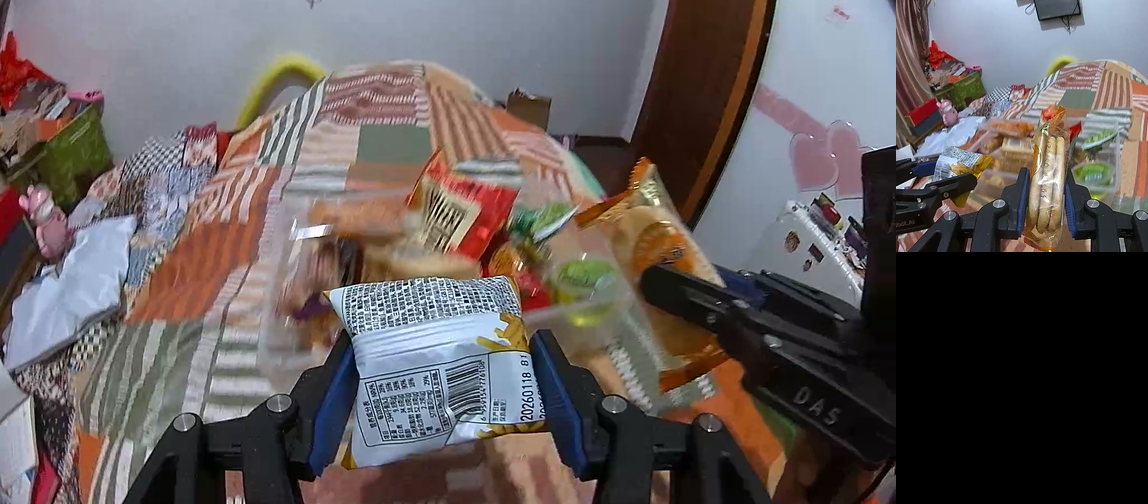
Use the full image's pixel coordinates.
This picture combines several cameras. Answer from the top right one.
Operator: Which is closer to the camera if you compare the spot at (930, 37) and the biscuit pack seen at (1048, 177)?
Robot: the biscuit pack seen at (1048, 177)
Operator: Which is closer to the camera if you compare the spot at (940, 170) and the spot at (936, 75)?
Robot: the spot at (940, 170)
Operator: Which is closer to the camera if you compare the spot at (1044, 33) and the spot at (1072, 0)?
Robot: the spot at (1072, 0)
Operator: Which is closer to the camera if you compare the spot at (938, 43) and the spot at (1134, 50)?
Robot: the spot at (1134, 50)
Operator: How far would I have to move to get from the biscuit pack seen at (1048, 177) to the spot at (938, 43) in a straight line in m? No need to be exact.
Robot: 2.5m
